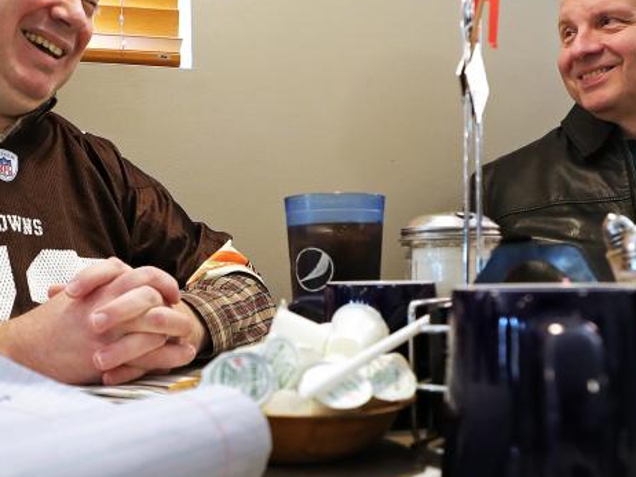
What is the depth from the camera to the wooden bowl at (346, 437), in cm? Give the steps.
Edges: (267, 422), (410, 404)
Real size parallel to the image plane ~ 9.3 cm
Size in pixels = sqrt((410 - 267)**2 + (422 - 404)**2) = 144 px
Focal length ~ 780 px
Depth = focal length * real size / size in pixels = 780 * 9.3 / 144 = 50.4 cm
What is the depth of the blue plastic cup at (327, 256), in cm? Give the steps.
Edges: (321, 192), (321, 321)
Real size parallel to the image plane ~ 13.8 cm
Size in pixels = 321 - 192 = 129 px
Depth = focal length * real size / size in pixels = 780 * 13.8 / 129 = 83.4 cm
